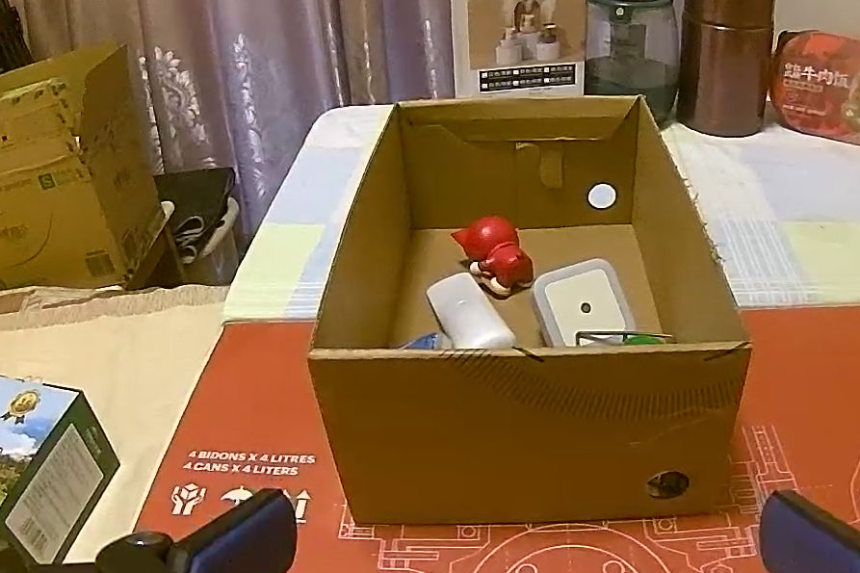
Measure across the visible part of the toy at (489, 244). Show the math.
Real size ≈ 6.6 cm
Edges: (477, 219), (513, 291)
Apparent size = √((513 − 477)² + (291 − 219)²) = 80 px
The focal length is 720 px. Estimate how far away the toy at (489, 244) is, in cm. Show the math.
Distance from the camera = focal length × real size / apparent size = 720 × 6.6 / 80 = 59.4 cm
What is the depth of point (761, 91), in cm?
80.2
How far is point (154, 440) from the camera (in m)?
0.798
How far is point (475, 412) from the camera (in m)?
0.339
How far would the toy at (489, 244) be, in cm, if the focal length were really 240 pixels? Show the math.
Distance from the camera = focal length × real size / apparent size = 240 × 6.6 / 80 = 19.8 cm
